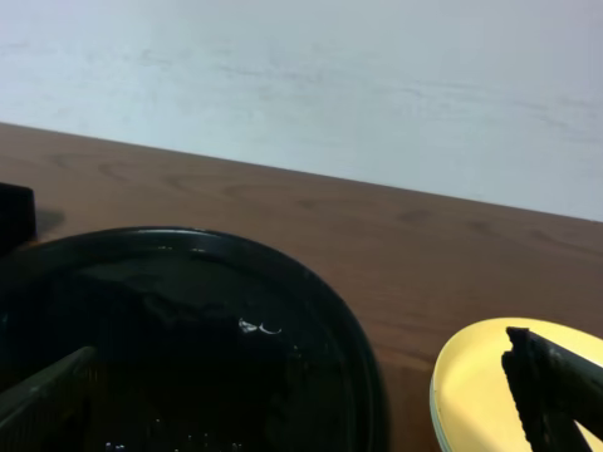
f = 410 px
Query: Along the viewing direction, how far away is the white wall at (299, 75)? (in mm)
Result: 552 millimetres
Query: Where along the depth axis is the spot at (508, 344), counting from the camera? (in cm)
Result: 31.9 centimetres
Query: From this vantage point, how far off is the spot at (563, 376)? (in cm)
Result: 7.7 centimetres
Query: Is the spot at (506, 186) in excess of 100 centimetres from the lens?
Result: Nope
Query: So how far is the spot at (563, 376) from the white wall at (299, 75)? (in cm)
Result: 53.2 centimetres
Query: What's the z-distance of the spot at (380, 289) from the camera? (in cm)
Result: 39.9 centimetres
